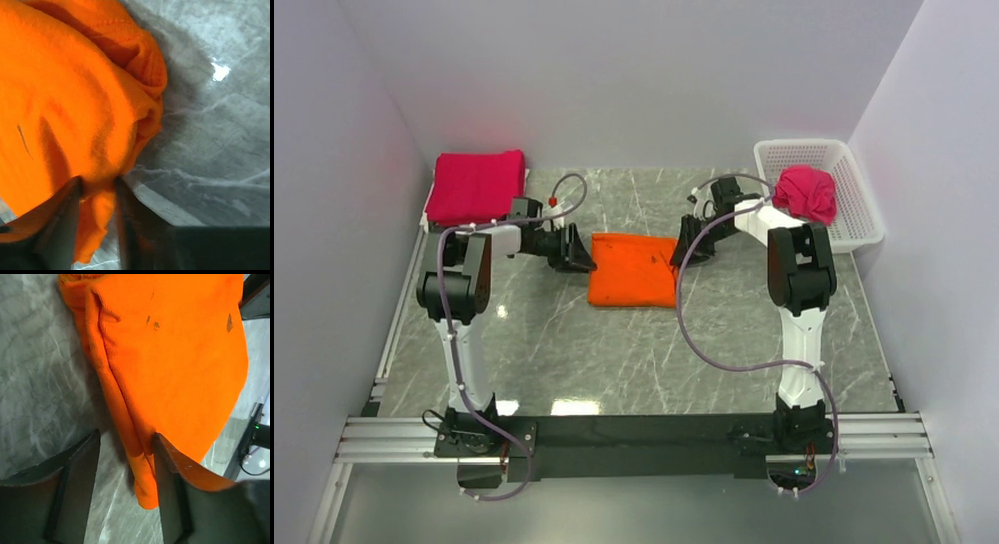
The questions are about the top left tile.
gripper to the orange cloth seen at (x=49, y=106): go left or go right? Left.
